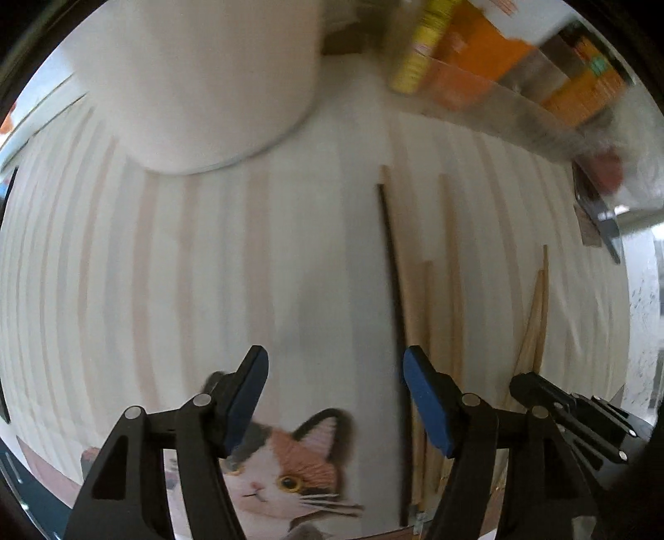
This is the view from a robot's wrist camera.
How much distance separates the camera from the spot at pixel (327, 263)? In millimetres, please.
176 millimetres.

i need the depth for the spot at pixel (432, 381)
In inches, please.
3.4 inches.

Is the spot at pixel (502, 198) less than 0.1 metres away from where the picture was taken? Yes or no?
No.

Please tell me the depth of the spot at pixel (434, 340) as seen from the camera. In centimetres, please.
17.5 centimetres.

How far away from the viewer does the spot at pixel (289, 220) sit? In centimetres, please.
17.7 centimetres.

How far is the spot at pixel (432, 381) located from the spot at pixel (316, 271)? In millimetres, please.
112 millimetres.

